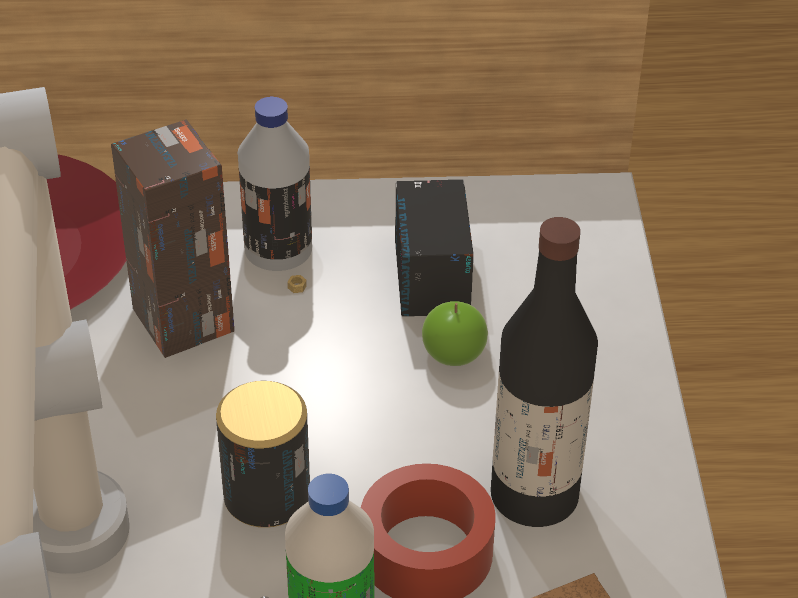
Could you check if the surface at (755, 149) is closer to the camera than 200 centimeters? Answer: No.
From the viewpoint of this shot, is the bottle at (544, 390) under 100 centimeters away? Answer: No.
What's the camera's distance to the box at (432, 245) in centimeters? No need to be exact. Answer: About 162 centimeters.
which one is more distant the surface at (226, 165) or the surface at (343, 495) Answer: The surface at (226, 165).
Work out whether the surface at (580, 322) or the surface at (161, 417) is the more distant one. Answer: The surface at (161, 417).
distance from camera to the surface at (54, 593) in centimeters? No need to be exact. Answer: About 143 centimeters.
Can you tell how far the surface at (179, 173) is from the camera in centimeters? No need to be exact. Answer: About 150 centimeters.
